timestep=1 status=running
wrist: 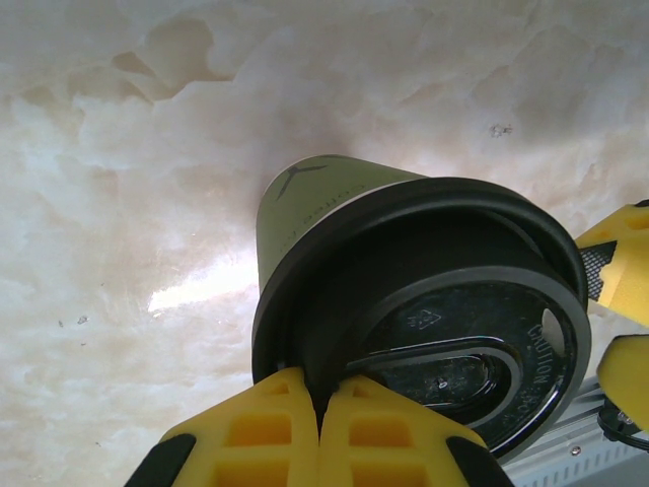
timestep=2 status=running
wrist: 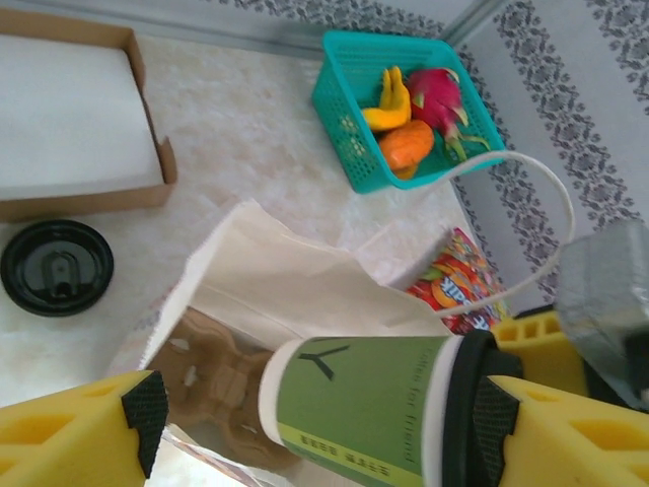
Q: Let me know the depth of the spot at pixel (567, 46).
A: 68.0 cm
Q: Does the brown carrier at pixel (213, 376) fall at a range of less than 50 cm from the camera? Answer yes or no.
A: yes
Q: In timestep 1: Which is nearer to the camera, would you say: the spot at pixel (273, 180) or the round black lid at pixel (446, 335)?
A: the round black lid at pixel (446, 335)
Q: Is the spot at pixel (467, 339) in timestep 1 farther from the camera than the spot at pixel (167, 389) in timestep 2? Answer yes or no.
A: no
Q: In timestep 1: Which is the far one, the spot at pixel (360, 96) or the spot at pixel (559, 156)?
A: the spot at pixel (559, 156)
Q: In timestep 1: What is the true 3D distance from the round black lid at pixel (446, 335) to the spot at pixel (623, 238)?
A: 8.8 cm
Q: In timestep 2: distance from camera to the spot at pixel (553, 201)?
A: 73.5 cm
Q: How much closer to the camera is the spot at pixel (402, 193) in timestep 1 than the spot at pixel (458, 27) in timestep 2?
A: 72.4 cm
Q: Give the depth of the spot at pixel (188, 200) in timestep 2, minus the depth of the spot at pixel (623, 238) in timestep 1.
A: 36.3 cm
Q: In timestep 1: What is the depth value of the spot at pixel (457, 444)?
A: 6.2 cm
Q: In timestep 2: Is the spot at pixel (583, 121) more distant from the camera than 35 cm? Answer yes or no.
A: yes
